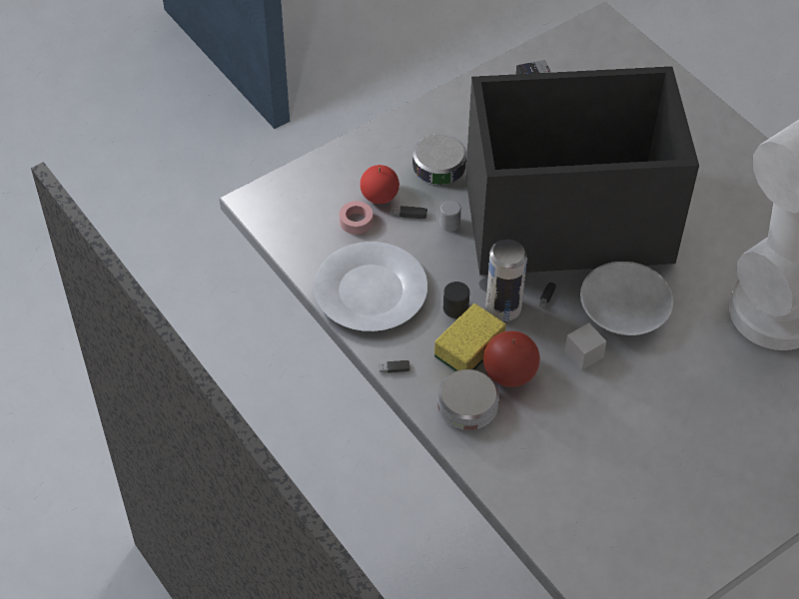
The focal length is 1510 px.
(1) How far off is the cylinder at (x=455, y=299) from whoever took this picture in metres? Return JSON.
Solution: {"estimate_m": 2.19}
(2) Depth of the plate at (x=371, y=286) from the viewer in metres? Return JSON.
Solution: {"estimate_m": 2.26}
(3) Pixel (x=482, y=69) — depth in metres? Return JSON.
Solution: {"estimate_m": 2.55}
